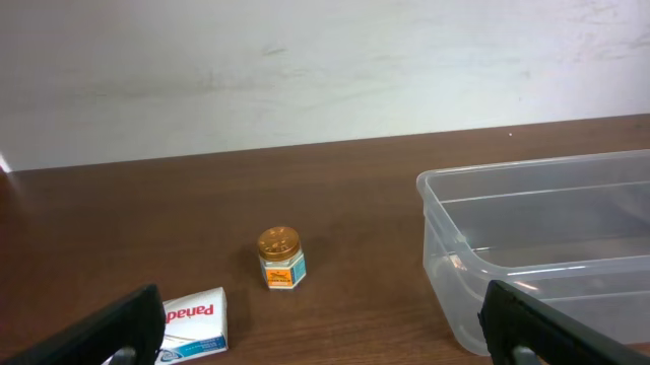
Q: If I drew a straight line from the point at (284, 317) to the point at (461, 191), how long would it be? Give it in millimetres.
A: 195 mm
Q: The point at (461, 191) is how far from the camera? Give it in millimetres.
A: 299 mm
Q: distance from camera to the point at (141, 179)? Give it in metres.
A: 0.542 m
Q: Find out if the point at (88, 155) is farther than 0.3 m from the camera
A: Yes
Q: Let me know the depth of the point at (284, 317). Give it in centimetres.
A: 29.0 cm
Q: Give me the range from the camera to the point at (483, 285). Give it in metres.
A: 0.197 m
